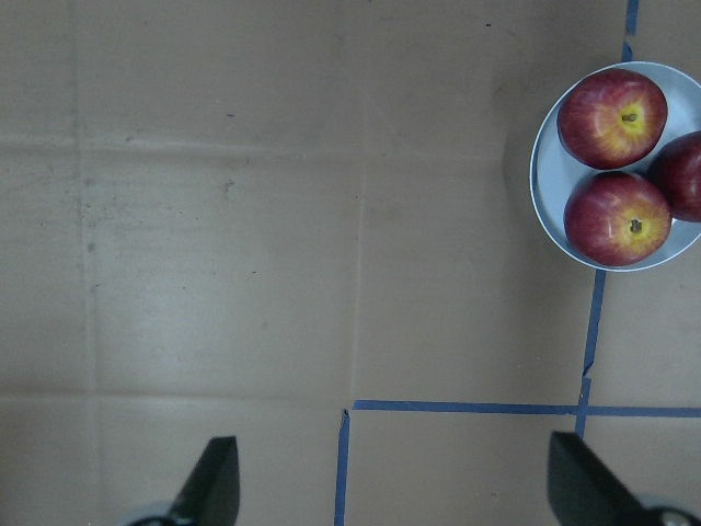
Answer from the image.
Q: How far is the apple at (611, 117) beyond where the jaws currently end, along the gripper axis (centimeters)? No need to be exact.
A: 24 centimeters along the approach axis.
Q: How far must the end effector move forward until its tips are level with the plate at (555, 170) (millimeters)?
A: About 309 millimeters.
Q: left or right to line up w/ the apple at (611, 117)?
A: It's right for the apple at (611, 117).
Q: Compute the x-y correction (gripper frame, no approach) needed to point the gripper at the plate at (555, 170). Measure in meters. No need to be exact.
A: Move 0.17 meters right and 0.11 meters up.
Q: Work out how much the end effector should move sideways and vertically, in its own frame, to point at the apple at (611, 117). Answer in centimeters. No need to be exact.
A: Shift 19 centimeters right and 15 centimeters up.
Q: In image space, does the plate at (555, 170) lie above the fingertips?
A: Yes.
